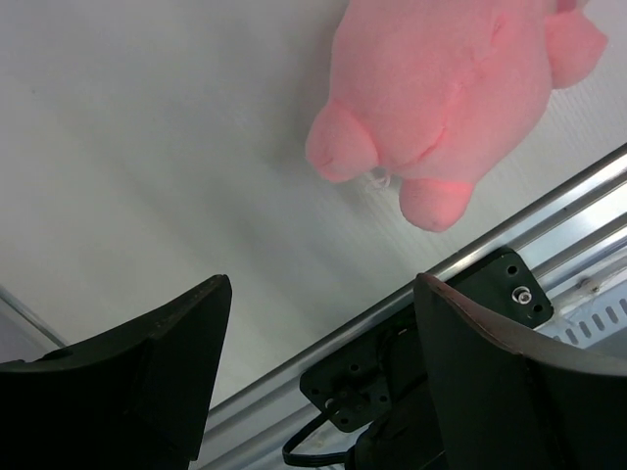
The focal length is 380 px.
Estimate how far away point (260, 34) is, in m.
0.227
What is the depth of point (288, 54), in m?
0.231
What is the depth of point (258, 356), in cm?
31.1
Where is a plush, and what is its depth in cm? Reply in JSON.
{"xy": [443, 83], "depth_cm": 16.0}
